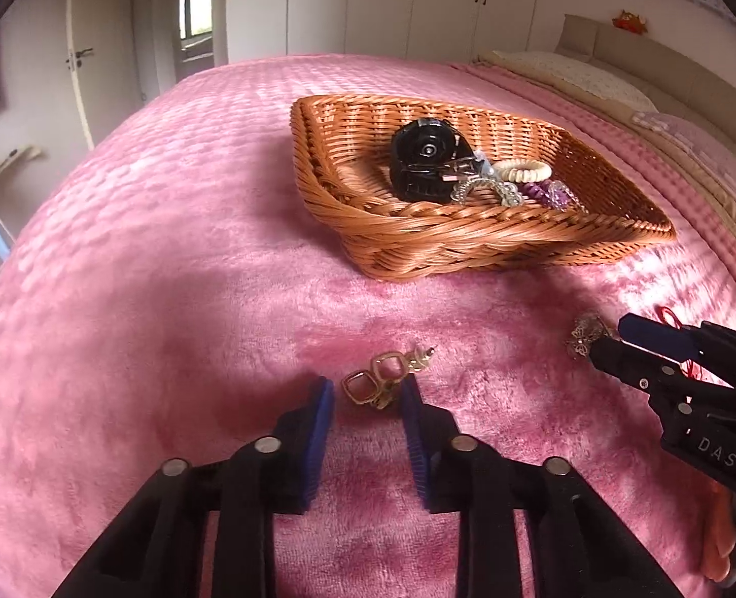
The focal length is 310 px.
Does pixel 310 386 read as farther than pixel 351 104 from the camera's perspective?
No

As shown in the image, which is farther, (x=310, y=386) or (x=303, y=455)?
(x=310, y=386)

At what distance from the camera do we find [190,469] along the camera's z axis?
6.3 centimetres

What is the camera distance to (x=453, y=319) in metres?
0.15

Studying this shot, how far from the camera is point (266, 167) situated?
240 mm

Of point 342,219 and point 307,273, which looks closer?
point 342,219

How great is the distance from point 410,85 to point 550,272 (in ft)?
1.89

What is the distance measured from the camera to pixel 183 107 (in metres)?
0.42

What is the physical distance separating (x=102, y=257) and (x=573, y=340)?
1.021 ft

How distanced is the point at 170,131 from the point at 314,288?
38.3 centimetres

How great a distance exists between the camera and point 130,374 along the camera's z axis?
11.3 centimetres

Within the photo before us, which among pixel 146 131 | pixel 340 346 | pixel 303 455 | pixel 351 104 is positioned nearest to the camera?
pixel 303 455

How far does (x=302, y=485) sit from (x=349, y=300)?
10.0 cm

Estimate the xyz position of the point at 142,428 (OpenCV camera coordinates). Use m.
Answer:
(-0.096, 0.054, 0.098)

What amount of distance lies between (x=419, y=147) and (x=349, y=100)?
0.08 m

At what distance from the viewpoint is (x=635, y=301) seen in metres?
0.18

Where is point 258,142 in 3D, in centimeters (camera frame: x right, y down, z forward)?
(-11.1, -16.1, 27.7)

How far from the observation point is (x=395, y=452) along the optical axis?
107mm

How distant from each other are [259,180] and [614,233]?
24.6cm

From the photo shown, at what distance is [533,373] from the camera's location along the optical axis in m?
0.14

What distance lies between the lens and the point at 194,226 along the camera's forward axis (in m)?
0.18

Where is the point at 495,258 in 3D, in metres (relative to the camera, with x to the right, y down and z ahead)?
(0.072, -0.023, 0.165)

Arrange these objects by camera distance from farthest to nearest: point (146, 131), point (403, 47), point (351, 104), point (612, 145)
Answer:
point (403, 47) > point (612, 145) > point (146, 131) > point (351, 104)
